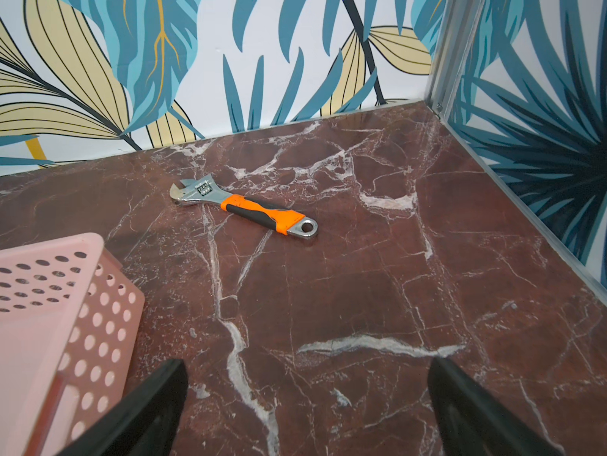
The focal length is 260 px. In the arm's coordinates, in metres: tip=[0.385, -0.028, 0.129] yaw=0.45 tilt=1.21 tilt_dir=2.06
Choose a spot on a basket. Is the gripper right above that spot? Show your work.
Basket: pixel (45, 304)
Where the gripper would land: (321, 421)
Error right in the picture ≈ -0.251 m
Error up in the picture ≈ 0.079 m
Picture right, in the arm's axes = (cos(yaw), sin(yaw)) = (cos(0.45), sin(0.45)) = (0.900, 0.435)
Picture up, in the arm's axes = (-sin(yaw), cos(yaw)) = (-0.435, 0.900)
Move = error right · picture right + error up · picture up = -0.251 · (0.900, 0.435) + 0.079 · (-0.435, 0.900) = (-0.260, -0.038) m
New position = tip + move = (0.385, -0.028) + (-0.260, -0.038) = (0.125, -0.066) m
Length of the move = √((-0.260)² + (-0.038)²) = 0.263 m
Lined up (within 0.02 m)? 0.263 ≥ 0.02, so no
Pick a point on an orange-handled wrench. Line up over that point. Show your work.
Orange-handled wrench: pixel (280, 219)
Where the gripper would land: (321, 421)
Error right in the picture ≈ -0.038 m
Error up in the picture ≈ 0.164 m
Picture right, in the arm's axes = (cos(yaw), sin(yaw)) = (cos(0.45), sin(0.45)) = (0.900, 0.435)
Picture up, in the arm's axes = (-sin(yaw), cos(yaw)) = (-0.435, 0.900)
Move = error right · picture right + error up · picture up = -0.038 · (0.900, 0.435) + 0.164 · (-0.435, 0.900) = (-0.106, 0.131) m
New position = tip + move = (0.385, -0.028) + (-0.106, 0.131) = (0.279, 0.103) m
Length of the move = √((-0.106)² + 0.131²) = 0.169 m
Lined up already (within 0.02 m)? 0.169 ≥ 0.02, so no
